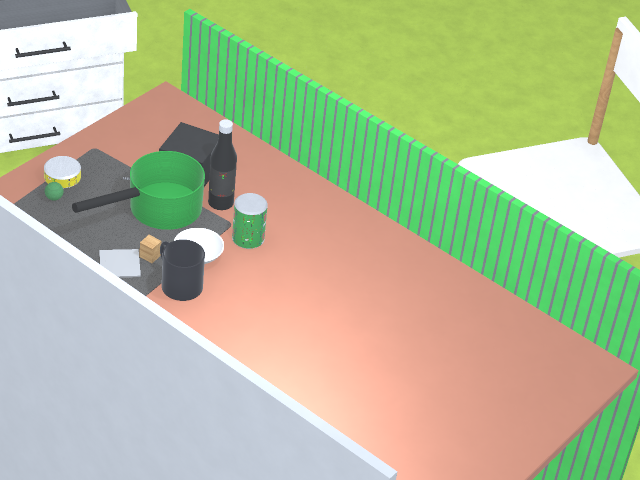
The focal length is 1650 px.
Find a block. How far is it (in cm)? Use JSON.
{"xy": [150, 248], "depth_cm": 364.3}
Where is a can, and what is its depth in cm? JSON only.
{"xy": [249, 220], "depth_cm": 367.3}
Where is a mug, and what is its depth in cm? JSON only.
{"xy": [182, 269], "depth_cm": 352.6}
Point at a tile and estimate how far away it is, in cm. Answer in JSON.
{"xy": [121, 262], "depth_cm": 365.6}
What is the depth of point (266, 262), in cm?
370.7
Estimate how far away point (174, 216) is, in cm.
373.2
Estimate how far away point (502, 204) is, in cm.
369.4
